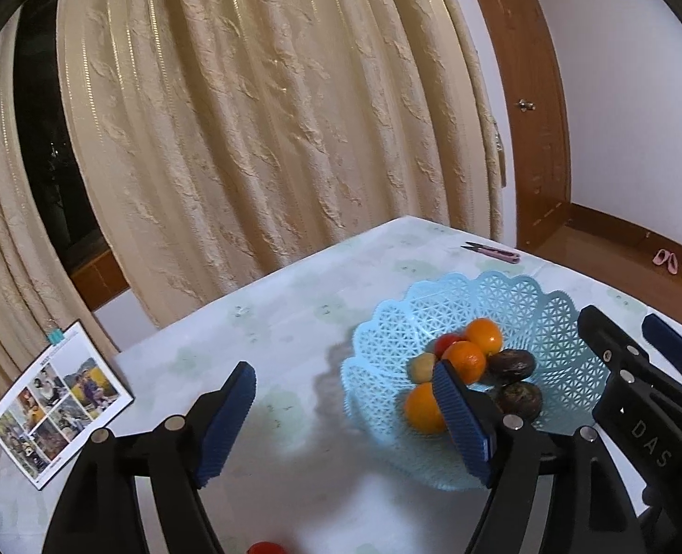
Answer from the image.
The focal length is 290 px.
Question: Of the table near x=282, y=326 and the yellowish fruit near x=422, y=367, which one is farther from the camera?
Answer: the table

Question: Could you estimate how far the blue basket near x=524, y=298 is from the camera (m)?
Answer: 0.242 metres

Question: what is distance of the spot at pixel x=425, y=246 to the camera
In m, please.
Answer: 0.465 metres

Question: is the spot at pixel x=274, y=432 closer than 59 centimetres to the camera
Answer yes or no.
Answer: yes

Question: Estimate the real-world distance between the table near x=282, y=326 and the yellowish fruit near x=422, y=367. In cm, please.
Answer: 20.9 centimetres

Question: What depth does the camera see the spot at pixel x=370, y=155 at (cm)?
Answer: 75.9 centimetres

